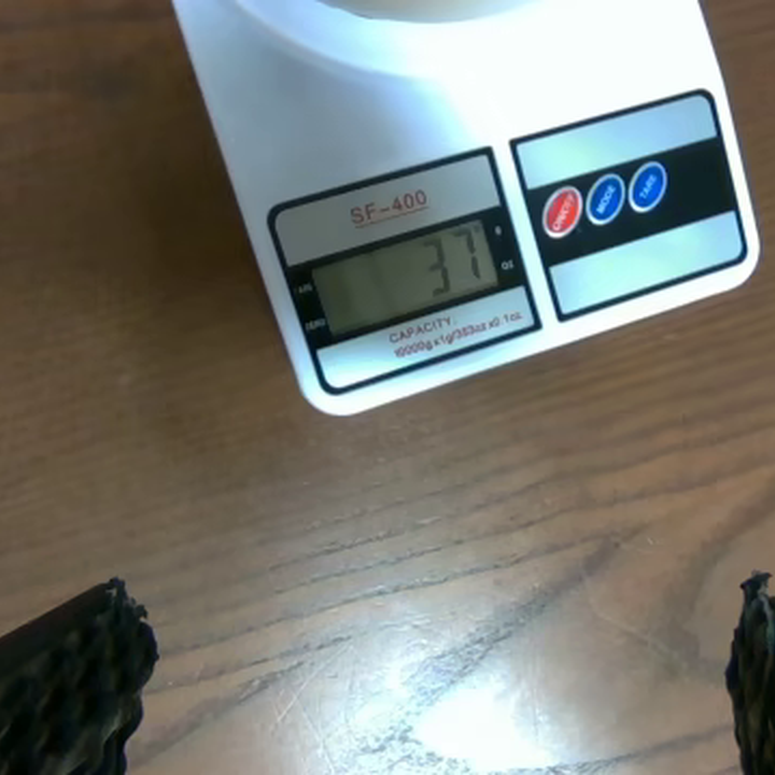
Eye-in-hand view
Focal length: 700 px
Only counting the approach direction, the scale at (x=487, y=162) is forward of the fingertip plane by 141 mm.
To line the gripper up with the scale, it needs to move 12 mm to the right.
